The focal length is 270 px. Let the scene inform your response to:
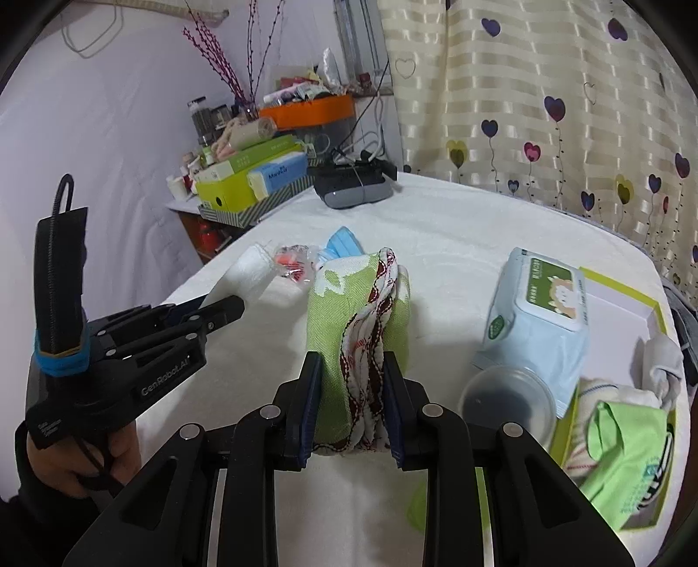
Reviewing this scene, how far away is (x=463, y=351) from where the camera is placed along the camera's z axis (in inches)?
9.19

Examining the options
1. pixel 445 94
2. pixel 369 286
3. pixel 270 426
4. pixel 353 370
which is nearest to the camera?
pixel 270 426

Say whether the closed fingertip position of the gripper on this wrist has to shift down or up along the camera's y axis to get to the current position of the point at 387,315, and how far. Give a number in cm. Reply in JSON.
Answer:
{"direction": "up", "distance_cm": 2.6}

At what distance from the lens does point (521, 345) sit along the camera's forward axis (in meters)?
0.165

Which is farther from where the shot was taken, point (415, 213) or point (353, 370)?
point (415, 213)

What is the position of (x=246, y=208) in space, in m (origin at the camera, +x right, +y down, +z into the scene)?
(-0.209, -0.174, 0.512)

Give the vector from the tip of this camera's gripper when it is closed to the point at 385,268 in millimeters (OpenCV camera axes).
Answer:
(19, -49, 13)

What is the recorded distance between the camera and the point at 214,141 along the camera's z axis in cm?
85.5

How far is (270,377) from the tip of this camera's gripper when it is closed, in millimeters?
149

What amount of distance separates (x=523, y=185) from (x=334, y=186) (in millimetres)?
485

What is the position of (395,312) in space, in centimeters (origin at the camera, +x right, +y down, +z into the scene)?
(2.3, 1.0, 13.0)

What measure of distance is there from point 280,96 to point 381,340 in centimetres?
84.9

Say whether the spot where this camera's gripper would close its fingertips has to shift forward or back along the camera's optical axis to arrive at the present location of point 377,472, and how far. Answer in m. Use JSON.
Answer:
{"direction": "forward", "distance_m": 0.041}

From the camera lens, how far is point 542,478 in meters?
0.043

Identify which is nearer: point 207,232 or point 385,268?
point 385,268

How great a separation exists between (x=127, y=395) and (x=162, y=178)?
1.146 meters

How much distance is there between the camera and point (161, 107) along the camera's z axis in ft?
2.250

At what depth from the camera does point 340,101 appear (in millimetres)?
657

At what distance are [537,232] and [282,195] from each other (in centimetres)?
52.3

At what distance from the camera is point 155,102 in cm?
65.5

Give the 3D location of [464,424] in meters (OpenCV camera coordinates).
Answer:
(0.035, 0.039, 0.067)

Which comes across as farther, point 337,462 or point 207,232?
point 207,232

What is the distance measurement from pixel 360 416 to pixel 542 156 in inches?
28.10

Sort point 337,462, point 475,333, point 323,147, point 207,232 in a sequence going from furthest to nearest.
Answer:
point 207,232 > point 323,147 > point 475,333 > point 337,462

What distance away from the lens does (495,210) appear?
15.98 inches

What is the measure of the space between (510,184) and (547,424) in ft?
2.063

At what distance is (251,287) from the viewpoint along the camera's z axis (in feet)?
0.637
